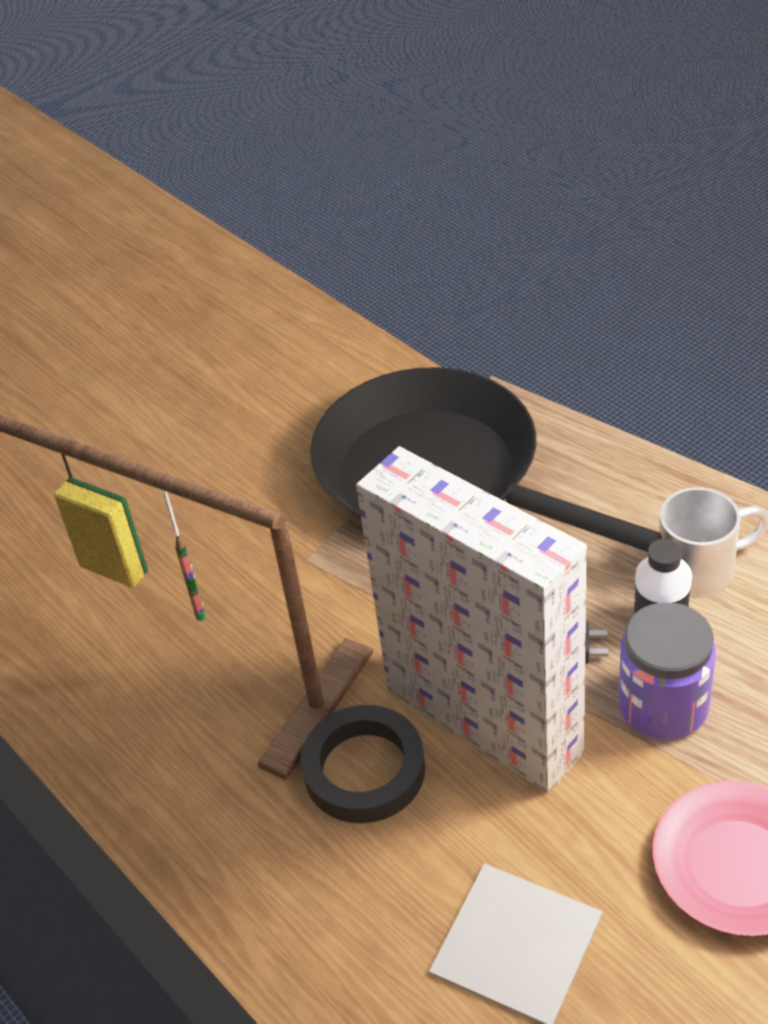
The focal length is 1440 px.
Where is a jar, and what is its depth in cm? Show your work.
Position in the image: (666, 670)
Endpoints: (664, 738), (670, 603)
Size in the image = √((670 - 664)² + (738 - 603)²) = 135 px
Actual size ≈ 12.2 cm
Depth = focal length · actual size / size in the image = 1440 · 12.2 / 135 = 130.1 cm
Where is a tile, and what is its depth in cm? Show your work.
Position in the image: (517, 944)
Endpoints: (457, 916), (577, 969)
Size in the image = √((577 - 457)² + (969 - 916)²) = 131 px
Actual size ≈ 10.6 cm
Depth = focal length · actual size / size in the image = 1440 · 10.6 / 131 = 116.5 cm
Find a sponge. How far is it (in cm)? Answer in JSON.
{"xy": [101, 531], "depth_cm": 127.7}
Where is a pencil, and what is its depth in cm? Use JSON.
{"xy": [190, 579], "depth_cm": 130.1}
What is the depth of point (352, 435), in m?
1.595
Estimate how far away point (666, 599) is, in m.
1.320
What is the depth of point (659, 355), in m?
2.633
